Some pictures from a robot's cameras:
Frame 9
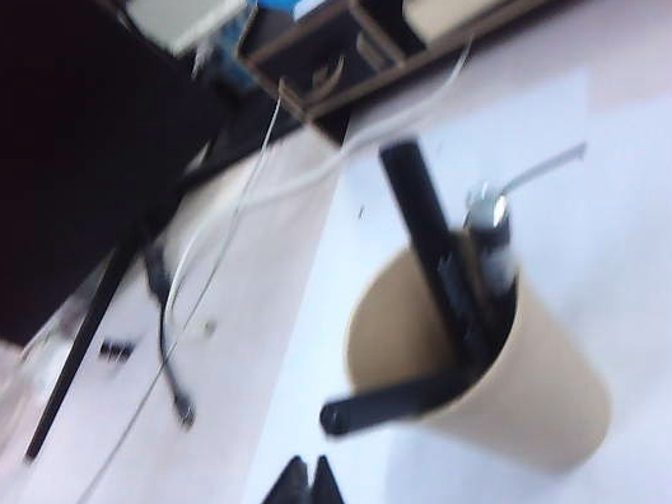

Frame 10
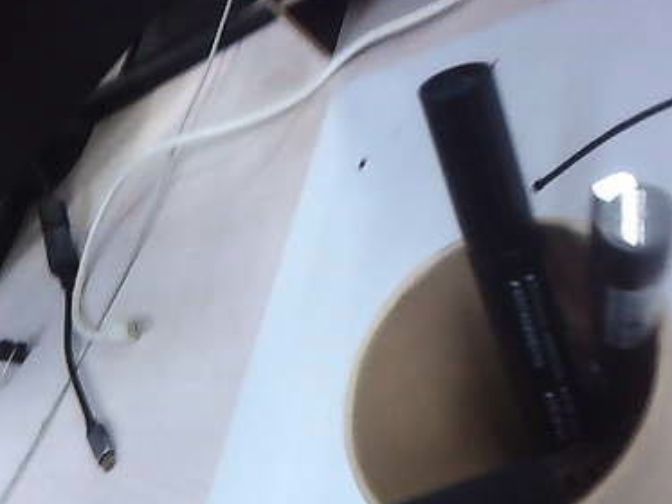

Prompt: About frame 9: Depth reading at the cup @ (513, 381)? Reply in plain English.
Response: Measured from the camera, the cup @ (513, 381) is 17.4 cm away.

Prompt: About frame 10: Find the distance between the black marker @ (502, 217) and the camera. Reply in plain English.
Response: The photo places the black marker @ (502, 217) at a depth of 16.9 cm.

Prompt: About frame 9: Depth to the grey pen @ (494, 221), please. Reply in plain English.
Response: Looking through the camera, the grey pen @ (494, 221) is about 15.3 cm away.

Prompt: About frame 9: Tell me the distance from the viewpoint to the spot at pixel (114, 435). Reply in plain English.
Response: The spot at pixel (114, 435) sits 51.4 cm from the camera.

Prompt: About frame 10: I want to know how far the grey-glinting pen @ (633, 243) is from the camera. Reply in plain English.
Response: The distance from the camera to the grey-glinting pen @ (633, 243) is 12.7 cm.

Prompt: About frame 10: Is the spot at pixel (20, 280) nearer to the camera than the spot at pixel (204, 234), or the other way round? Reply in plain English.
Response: Comparing the spot at pixel (204, 234) with the spot at pixel (20, 280), the nearer to the camera is the spot at pixel (204, 234).

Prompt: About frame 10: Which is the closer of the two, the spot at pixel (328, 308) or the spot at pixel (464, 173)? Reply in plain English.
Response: Measured from the camera, the closer of the spot at pixel (328, 308) and the spot at pixel (464, 173) is the spot at pixel (464, 173).

